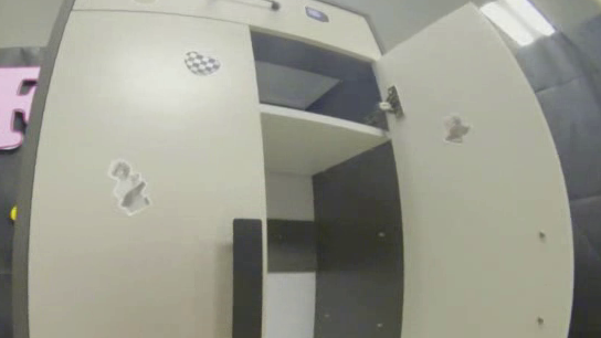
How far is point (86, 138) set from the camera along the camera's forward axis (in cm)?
33.4

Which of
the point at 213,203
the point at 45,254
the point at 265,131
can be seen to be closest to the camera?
the point at 45,254

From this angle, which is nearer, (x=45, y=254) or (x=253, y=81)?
(x=45, y=254)

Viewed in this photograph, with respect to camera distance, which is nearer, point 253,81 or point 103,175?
point 103,175

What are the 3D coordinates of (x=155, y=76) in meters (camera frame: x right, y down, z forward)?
(-0.168, -0.138, 0.404)

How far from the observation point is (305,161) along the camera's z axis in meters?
0.69

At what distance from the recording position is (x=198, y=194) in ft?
1.23

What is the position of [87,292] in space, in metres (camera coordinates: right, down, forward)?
(-0.206, 0.134, 0.279)

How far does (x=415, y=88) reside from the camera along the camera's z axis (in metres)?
0.54

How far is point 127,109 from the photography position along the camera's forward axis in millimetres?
370

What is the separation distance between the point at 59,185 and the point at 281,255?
1.610ft

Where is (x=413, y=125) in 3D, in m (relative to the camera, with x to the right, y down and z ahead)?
(0.181, -0.083, 0.537)

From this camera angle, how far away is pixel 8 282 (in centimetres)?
58.2

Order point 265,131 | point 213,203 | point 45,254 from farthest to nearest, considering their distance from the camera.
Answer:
point 265,131 > point 213,203 > point 45,254

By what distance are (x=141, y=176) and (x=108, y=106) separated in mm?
106

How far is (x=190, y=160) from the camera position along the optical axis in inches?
15.14

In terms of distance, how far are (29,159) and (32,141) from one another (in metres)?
0.02

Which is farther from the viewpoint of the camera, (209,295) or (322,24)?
(322,24)

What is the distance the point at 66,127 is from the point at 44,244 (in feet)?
0.50

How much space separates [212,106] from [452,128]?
12.87 inches

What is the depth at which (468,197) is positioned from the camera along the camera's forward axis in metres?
0.44

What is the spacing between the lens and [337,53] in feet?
1.98

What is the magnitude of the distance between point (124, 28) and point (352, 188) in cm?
48.7
